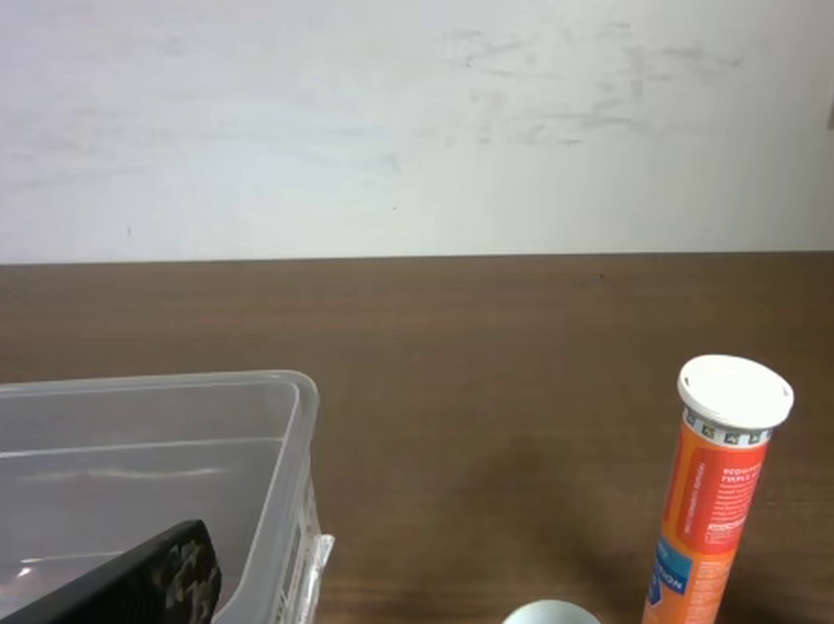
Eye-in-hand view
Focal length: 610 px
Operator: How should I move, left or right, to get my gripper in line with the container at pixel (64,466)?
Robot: left
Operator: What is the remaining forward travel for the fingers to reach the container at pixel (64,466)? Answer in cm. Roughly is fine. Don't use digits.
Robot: fourteen centimetres
